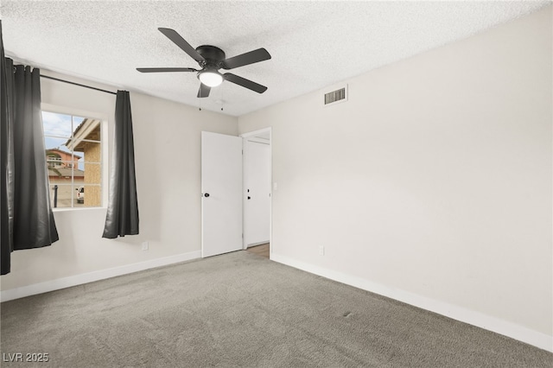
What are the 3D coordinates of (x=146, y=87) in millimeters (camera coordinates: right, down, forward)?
(-1774, -1314, 3428)

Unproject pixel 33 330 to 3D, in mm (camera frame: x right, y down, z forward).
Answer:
(-2052, 1235, 2119)

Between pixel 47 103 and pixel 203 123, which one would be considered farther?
pixel 203 123

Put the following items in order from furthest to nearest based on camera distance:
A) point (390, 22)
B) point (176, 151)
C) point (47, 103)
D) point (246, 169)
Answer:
point (246, 169) → point (176, 151) → point (47, 103) → point (390, 22)

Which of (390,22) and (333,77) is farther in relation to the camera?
(333,77)

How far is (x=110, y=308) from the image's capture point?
248cm

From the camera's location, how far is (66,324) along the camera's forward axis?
2.21 metres

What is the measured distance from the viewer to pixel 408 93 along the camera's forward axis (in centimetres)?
264

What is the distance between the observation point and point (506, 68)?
2076 mm

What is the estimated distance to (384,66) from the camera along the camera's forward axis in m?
2.80

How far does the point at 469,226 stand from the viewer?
2.24 metres

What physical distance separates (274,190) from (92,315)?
2.68 m

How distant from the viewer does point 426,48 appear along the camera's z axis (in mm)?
2455

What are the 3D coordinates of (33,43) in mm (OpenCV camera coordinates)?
(-2286, -1320, 2361)

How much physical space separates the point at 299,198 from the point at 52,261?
123 inches

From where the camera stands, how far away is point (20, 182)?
262 cm

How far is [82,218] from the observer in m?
3.13

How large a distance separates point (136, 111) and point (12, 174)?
61.9 inches

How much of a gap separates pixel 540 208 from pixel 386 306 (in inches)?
59.7

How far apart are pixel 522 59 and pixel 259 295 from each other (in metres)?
3.21

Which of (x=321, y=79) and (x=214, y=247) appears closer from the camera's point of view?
(x=321, y=79)

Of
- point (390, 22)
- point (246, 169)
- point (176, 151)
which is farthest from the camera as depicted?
point (246, 169)

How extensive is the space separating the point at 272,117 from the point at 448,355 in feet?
11.7
